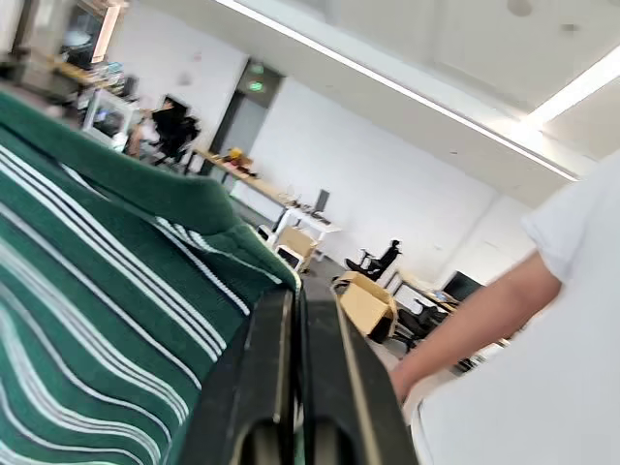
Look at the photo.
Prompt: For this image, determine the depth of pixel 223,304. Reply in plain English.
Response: Looks like 0.100 m.

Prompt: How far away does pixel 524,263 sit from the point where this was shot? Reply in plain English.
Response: 0.442 m.

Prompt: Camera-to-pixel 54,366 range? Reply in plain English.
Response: Depth: 0.127 m.

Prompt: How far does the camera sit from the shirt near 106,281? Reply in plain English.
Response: Its depth is about 0.111 m.

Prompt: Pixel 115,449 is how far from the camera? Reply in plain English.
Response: Pixel 115,449 sits about 0.140 m away.

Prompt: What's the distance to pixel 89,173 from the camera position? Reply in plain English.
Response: About 0.087 m from the camera.

